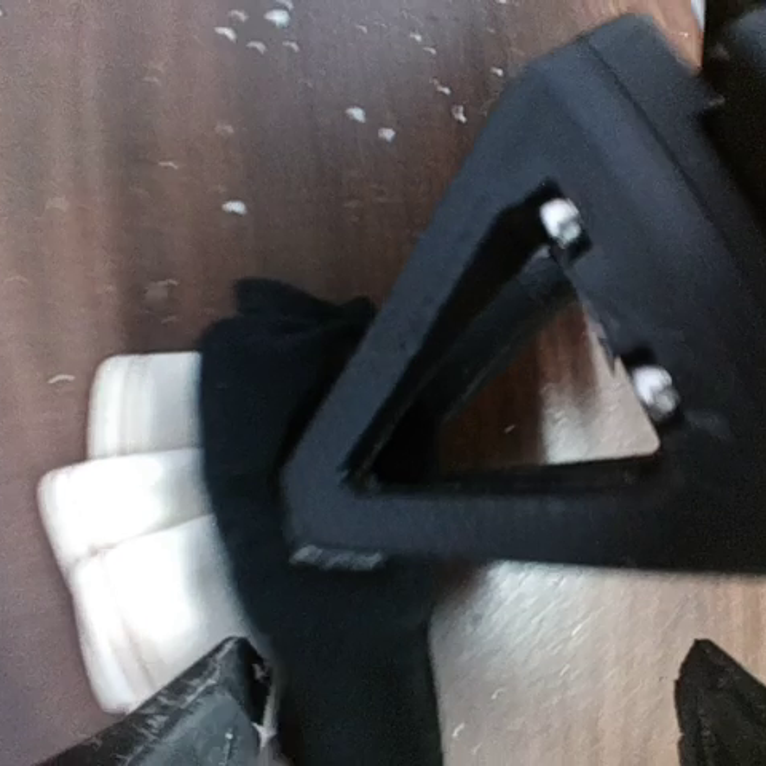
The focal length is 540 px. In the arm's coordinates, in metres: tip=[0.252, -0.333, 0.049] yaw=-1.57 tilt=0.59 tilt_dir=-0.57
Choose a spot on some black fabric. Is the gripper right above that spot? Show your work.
Black fabric: at (329, 618)
Going straight down, the gripper lands at: (415, 615)
Offset right in the picture ≈ -0.025 m
Offset up in the picture ≈ 0.013 m
Picture right, in the arm's axes = (cos(yaw), sin(yaw)) = (cos(-1.57), sin(-1.57)) = (0.001, -1.000)
Picture up, in the arm's axes = (-sin(yaw), cos(yaw)) = (1.000, 0.001)
Move = offset right * picture right + offset up * picture up = -0.025 * (0.001, -1.000) + 0.013 * (1.000, 0.001) = (0.013, 0.025) m
Target = tip + move = (0.252, -0.333) + (0.013, 0.025) = (0.265, -0.308) m
Length of the move = sqrt(0.013^2 + 0.025^2) = 0.028 m
Lined up (within 0.02 m)? 0.028 >= 0.02, so no
